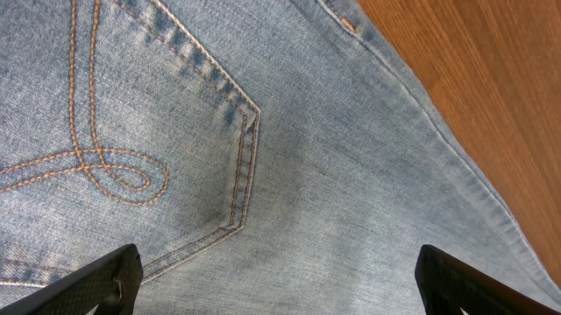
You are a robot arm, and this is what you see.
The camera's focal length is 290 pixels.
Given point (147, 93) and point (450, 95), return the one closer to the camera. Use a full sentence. When point (147, 93) and point (450, 95) are compared by distance to the camera, the closer is point (147, 93).
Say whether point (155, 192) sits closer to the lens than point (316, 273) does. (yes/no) Yes
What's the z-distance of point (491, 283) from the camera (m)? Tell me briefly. The image puts point (491, 283) at a depth of 0.066 metres.
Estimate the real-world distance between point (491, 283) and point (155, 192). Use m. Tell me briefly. The Euclidean distance from point (491, 283) to point (155, 192) measures 0.139 metres.
